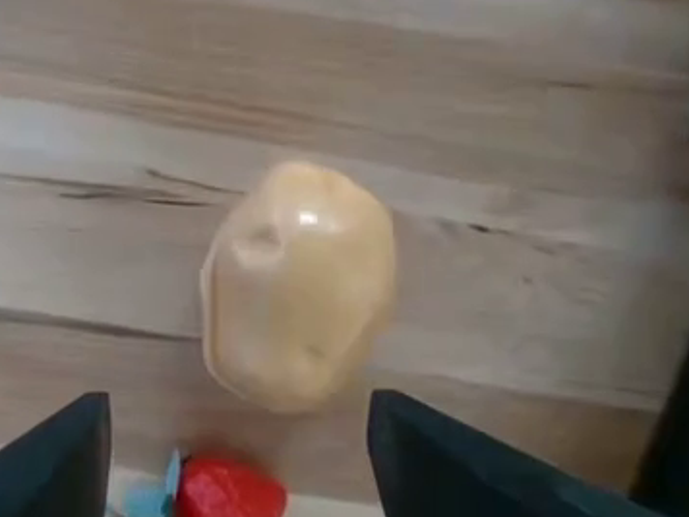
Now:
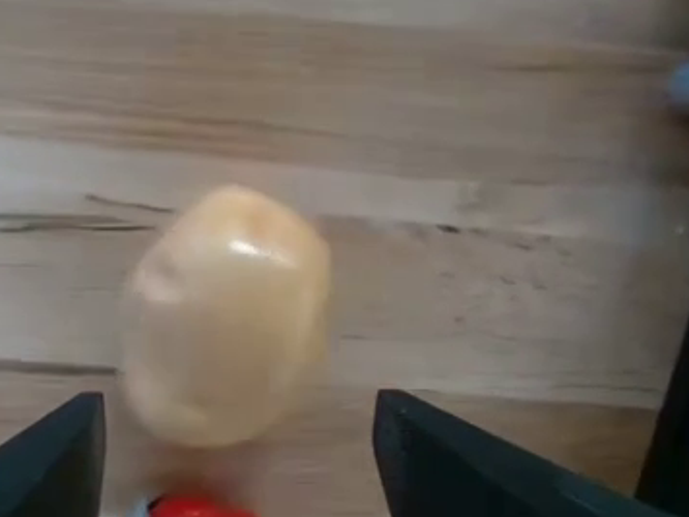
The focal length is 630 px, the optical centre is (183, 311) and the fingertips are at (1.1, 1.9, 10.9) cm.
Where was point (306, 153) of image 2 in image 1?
[352, 147]
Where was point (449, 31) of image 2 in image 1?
[494, 44]
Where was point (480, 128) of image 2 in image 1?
[515, 137]
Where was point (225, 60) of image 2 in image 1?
[282, 55]
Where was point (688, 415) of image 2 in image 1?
[686, 419]
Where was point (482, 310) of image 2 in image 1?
[503, 307]
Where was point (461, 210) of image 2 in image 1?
[492, 211]
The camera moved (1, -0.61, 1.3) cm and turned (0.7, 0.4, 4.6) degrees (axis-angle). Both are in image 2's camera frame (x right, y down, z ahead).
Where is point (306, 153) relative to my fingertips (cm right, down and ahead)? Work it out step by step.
Same point in image 1: (352, 147)
Lens distortion: small
With the camera's turn undone = (352, 147) rotated by (-0.7, -0.4, -4.6) degrees = (333, 143)
Parallax in x = 333 - 306 = 27 px
Pixels from centre = 333 - 183 = 150 px
Depth = (focal length * move right - pixels from centre * move ahead) / parallax = (630 * 1 - 150 * 1.3) / 27 = (630 - 195) / 27 = 435 / 27 = 16.1 cm
Right of the camera = (x - centre x) * depth / focal length = (306 - 183) * 16.1 / 630 = 3.1 cm
Down from the camera = (y - centre y) * depth / focal length = (153 - 311) * 16.1 / 630 = -4.0 cm
From the fingertips = (right, down, depth) - fingertips = (3.1, -4.0, 16.1) - (1.1, 1.9, 10.9) = (2.0, -5.9, 5.2) cm
Would closing now pinch that exact spot? no
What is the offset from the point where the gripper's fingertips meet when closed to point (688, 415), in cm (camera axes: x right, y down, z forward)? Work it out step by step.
Same point in image 1: (686, 419)
Lens distortion: small
With the camera's turn undone = (686, 419) rotated by (-0.7, -0.4, -4.6) degrees = (687, 386)
Parallax in y = 386 - 415 = -29 px
Pixels from centre = 386 - 311 = 75 px
Depth = (focal length * move down - pixels from centre * move ahead) / parallax = (630 * (-0.61) - 75 * 1.3) / (-29) = (-384.3 - 97.5) / (-29) = -481.8 / (-29) = 16.6 cm
Right of the camera: about 13.5 cm
Down from the camera: about 2.8 cm
From the fingertips = (right, down, depth) - fingertips = (13.5, 2.8, 16.6) - (1.1, 1.9, 10.9) = (12.4, 0.9, 5.7) cm
Would closing now pinch that exact spot? no
